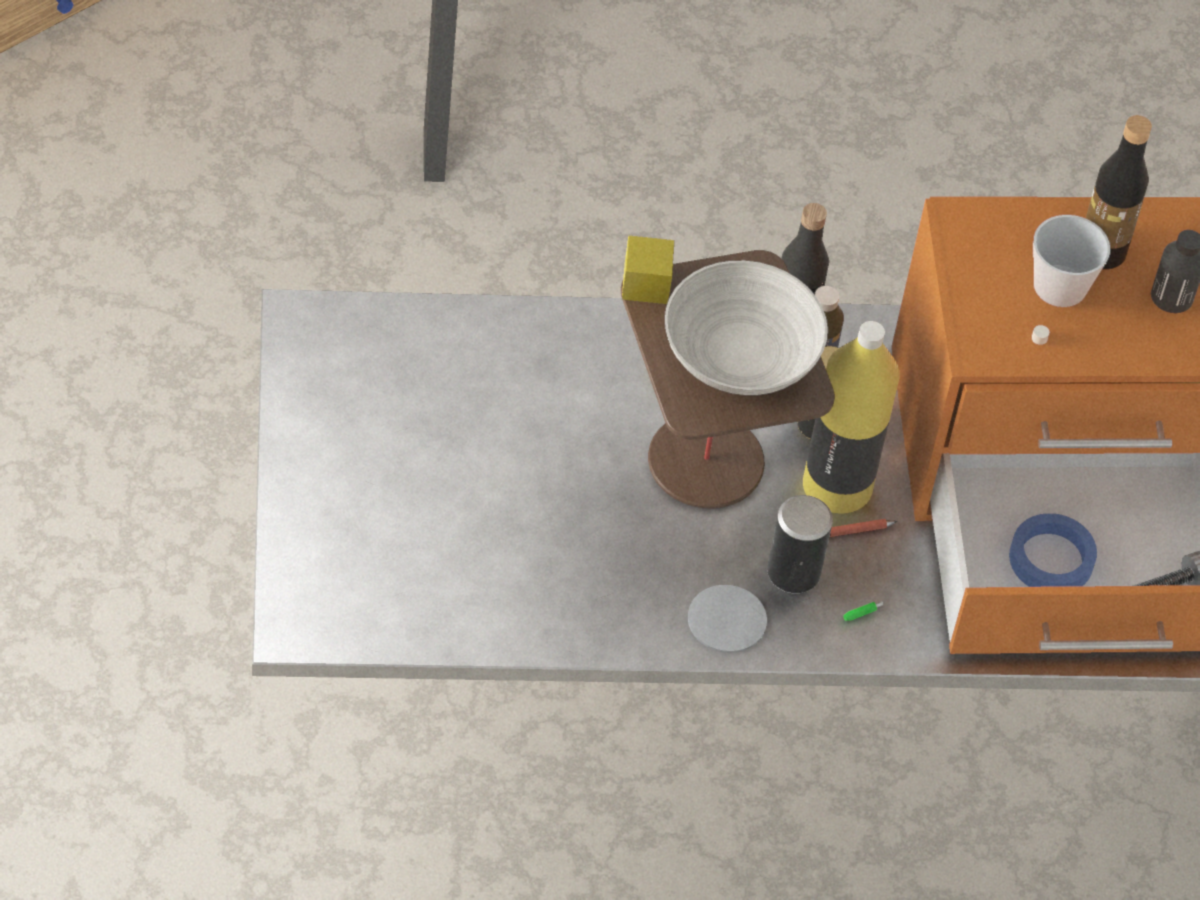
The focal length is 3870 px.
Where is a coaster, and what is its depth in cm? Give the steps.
Position in the image: (727, 618)
Edges: (688, 619), (766, 619)
Apparent size = 766 - 688 = 78 px
Actual size ~ 9.5 cm
Depth = focal length * actual size / apparent size = 3870 * 9.5 / 78 = 471.3 cm
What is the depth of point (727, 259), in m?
4.69
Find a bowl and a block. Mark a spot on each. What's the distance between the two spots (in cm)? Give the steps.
Bowl: at (745, 327), depth ~ 462.4 cm
Block: at (648, 269), depth ~ 459.8 cm
Offset across the image ~ 13.5 cm
Depth offset = 462.4 - 459.8 = 2.6 cm
Distance = sqrt(offset across the image**2 + depth offset**2) = sqrt(13.5**2 + 2.6**2) = 13.7 cm
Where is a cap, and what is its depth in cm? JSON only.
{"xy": [1040, 335], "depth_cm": 457.7}
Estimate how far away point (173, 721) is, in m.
5.57
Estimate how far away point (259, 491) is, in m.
4.73
